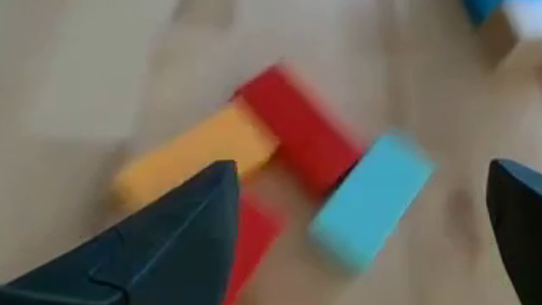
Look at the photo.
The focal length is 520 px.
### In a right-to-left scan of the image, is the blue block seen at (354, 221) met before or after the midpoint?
before

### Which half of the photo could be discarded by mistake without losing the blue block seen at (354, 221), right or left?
left

